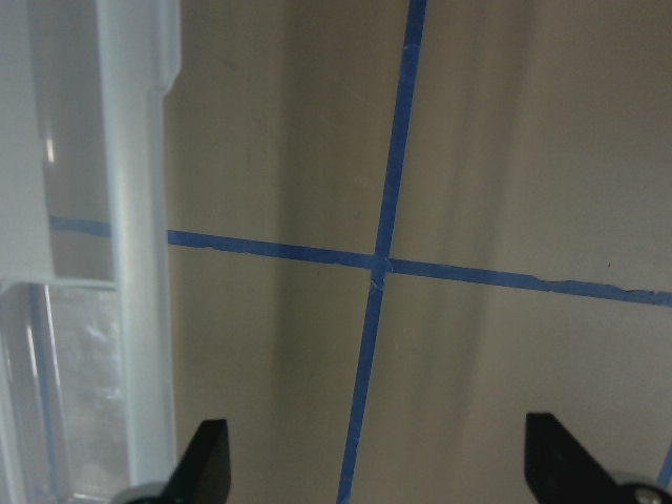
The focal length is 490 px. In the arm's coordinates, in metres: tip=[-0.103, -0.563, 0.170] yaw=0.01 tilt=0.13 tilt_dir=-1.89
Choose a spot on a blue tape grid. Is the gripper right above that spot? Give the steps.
Blue tape grid: at (381, 265)
Where the gripper would land: (366, 277)
Offset right in the picture ≈ 0.010 m
Offset up in the picture ≈ 0.009 m
Picture right, in the arm's axes = (cos(yaw), sin(yaw)) = (cos(0.01), sin(0.01)) = (1.000, 0.010)
Picture up, in the arm's axes = (-sin(yaw), cos(yaw)) = (-0.010, 1.000)
Move = offset right × picture right + offset up × picture up = 0.010 × (1.000, 0.010) + 0.009 × (-0.010, 1.000) = (0.010, 0.009) m
Goal = tip + move = (-0.103, -0.563) + (0.010, 0.009) = (-0.093, -0.554) m
Length of the move = √(0.010² + 0.009²) = 0.013 m
Lined up (within 0.02 m)? 0.013 < 0.02, so yes
